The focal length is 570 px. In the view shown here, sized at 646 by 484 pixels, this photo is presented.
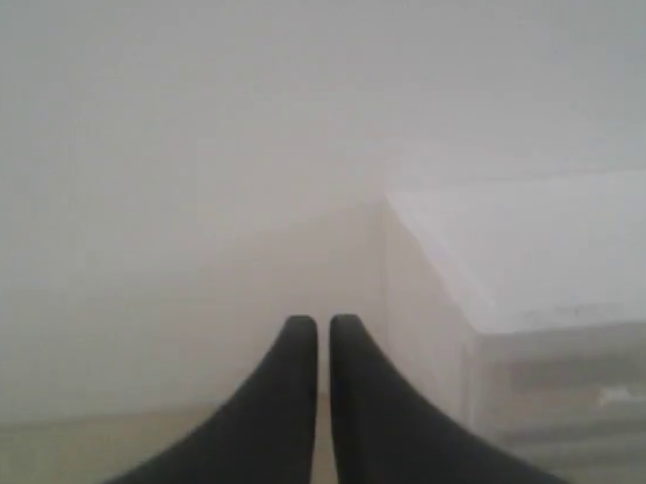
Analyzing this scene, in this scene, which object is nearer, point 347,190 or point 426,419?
point 426,419

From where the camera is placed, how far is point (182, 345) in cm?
59.4

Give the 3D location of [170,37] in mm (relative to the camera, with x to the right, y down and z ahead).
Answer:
(-122, -163, 454)

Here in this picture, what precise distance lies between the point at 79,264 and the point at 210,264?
0.397ft

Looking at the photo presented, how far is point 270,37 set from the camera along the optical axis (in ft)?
1.503

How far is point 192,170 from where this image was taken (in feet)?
1.653

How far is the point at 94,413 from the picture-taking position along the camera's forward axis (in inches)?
24.38

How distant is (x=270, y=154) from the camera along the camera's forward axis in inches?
19.75

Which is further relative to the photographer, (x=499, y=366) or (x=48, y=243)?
(x=48, y=243)

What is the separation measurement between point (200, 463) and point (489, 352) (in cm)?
28.7

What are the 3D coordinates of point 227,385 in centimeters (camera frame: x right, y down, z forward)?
(-10.3, 15.5, 62.2)

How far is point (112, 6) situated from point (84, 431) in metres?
0.413

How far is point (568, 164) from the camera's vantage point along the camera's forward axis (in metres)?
0.535

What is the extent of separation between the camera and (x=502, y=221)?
0.468 m

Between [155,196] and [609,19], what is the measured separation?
414 mm

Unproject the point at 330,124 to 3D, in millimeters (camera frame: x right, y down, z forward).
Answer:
(7, -102, 493)

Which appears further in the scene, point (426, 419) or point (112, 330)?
point (112, 330)

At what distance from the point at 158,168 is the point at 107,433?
283 millimetres

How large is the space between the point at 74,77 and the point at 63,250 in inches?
6.40

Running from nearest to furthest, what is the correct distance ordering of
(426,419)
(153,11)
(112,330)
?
1. (426,419)
2. (153,11)
3. (112,330)

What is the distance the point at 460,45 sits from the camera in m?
0.471

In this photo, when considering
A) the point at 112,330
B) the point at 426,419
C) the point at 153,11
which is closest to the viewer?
the point at 426,419

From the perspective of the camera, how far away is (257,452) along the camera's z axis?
66 millimetres
